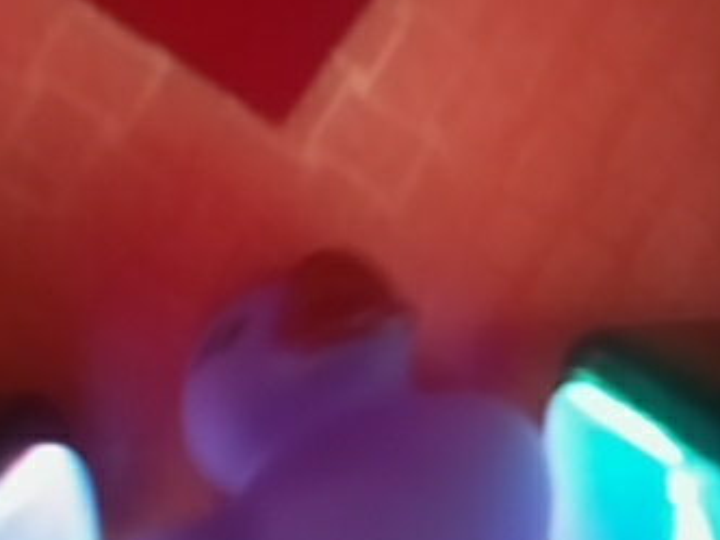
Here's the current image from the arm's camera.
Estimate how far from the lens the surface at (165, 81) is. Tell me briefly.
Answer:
From the viewpoint of this photo, the surface at (165, 81) is 2.5 inches away.
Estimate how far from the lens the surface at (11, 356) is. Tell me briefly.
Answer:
From the viewpoint of this photo, the surface at (11, 356) is 2.5 inches away.
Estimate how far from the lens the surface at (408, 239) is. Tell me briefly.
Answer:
From the viewpoint of this photo, the surface at (408, 239) is 2.7 inches away.
